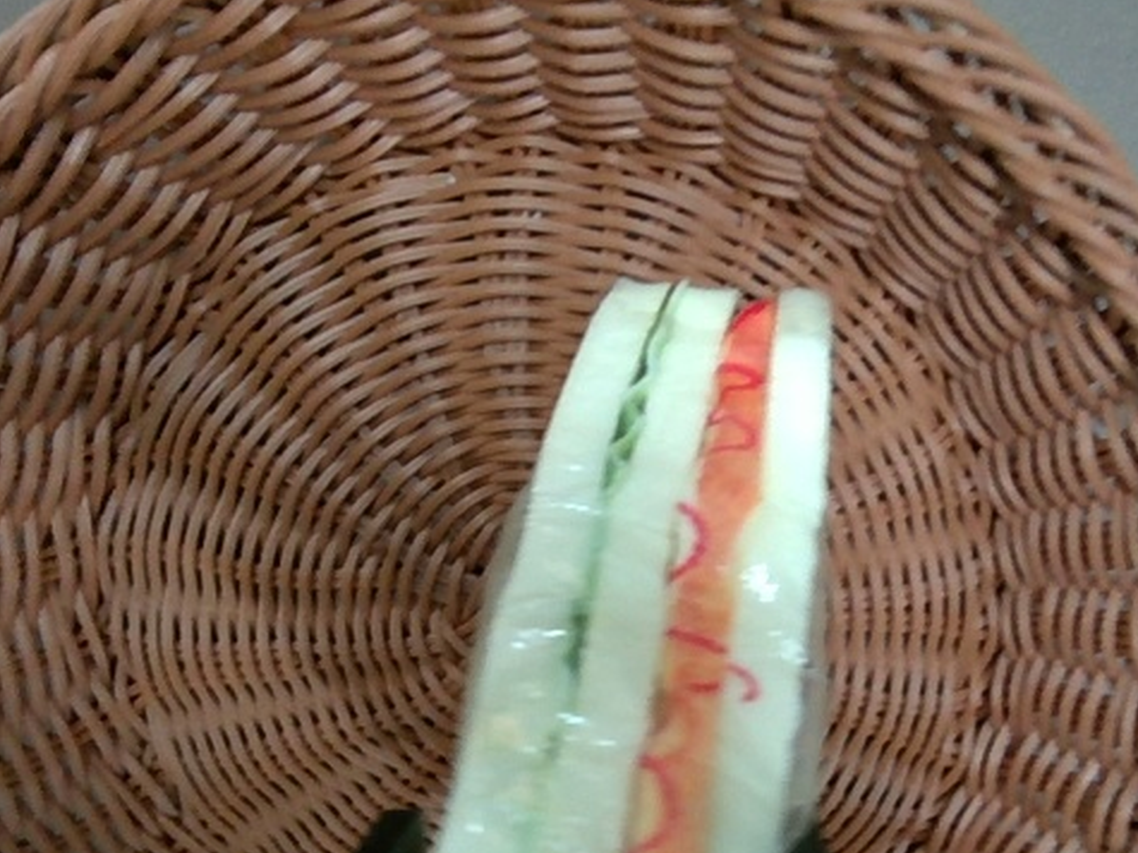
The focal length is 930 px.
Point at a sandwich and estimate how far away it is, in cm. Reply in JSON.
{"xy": [631, 736], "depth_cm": 14.1}
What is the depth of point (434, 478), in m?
0.222
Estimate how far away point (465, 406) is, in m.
0.219
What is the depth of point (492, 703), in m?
0.144
